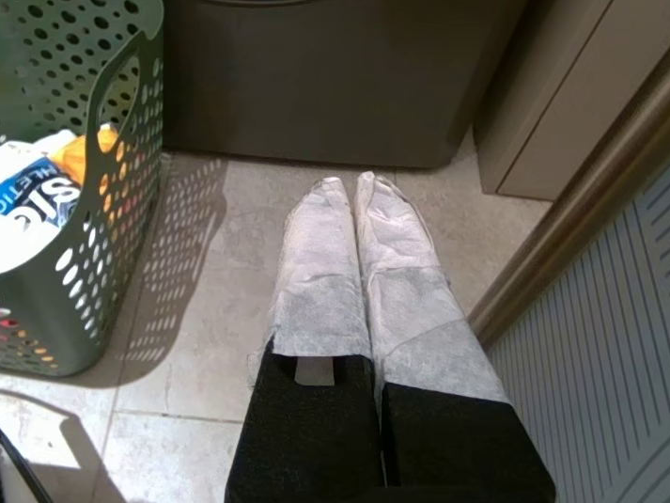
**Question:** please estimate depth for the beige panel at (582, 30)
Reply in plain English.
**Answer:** I'd estimate 26.8in.

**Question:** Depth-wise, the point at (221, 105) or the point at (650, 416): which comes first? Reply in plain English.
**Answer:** It looks like the point at (650, 416) is nearer.

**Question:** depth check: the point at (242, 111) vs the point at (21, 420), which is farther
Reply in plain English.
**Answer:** The point at (242, 111) lies farther out.

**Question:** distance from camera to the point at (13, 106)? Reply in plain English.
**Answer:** I'd estimate 30.4in.

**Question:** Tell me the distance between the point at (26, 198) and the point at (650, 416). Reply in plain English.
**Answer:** They're about 26.2in apart.

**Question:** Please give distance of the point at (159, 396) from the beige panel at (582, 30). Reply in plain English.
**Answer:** approx 25.6in

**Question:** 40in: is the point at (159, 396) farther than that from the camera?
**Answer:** No

